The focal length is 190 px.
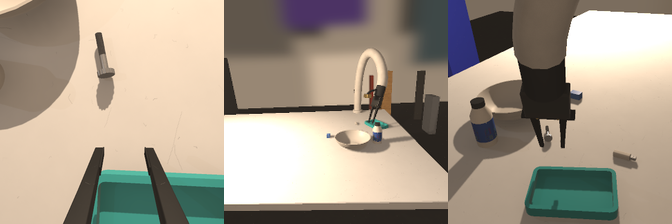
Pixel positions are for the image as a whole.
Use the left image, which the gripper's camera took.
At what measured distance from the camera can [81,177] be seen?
211mm

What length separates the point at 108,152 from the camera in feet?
0.690

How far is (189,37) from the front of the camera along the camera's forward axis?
21.0 cm

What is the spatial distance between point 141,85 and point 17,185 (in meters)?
0.177

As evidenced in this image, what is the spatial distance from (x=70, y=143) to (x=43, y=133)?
0.033 metres

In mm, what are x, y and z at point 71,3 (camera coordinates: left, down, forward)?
(48, -129, 231)

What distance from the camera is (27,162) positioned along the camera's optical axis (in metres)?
0.220

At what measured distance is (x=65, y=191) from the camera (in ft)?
0.696

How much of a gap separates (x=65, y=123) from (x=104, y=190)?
0.084 metres

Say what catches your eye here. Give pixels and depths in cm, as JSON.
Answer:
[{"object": "bolt", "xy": [105, 69], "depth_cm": 19.9}]

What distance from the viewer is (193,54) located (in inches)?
8.19

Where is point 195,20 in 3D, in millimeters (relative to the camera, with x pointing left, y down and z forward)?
(-95, -103, 211)

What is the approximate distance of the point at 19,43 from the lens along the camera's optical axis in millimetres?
234

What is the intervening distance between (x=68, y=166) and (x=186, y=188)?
128 mm

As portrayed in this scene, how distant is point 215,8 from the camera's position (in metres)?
0.209
